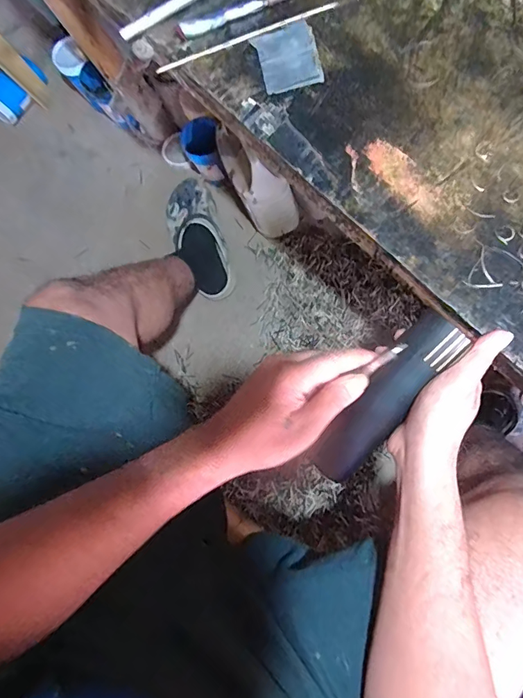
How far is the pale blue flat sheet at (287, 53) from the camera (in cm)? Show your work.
Endpoints: (279, 29), (299, 88)
Physical size ≈ 6.5 cm
Size in the image = √((299 - 279)² + (88 - 29)²) = 62 px
Focal length ≈ 440 px
Distance from the camera = focal length · physical size / size in the image = 440 · 6.5 / 62 = 46.1 cm
